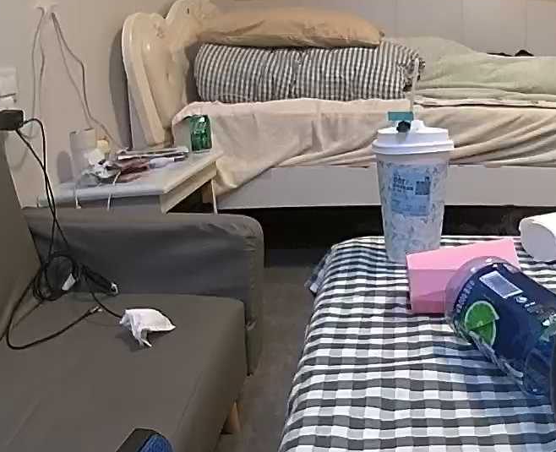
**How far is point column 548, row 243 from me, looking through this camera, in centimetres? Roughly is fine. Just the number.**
52

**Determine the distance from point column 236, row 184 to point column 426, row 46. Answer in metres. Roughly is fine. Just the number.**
1.24

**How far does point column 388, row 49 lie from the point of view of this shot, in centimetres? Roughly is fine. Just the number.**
185

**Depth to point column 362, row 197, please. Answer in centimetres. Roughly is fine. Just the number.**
171

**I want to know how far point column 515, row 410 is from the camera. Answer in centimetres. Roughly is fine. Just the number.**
30

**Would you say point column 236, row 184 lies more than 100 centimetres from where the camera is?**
yes

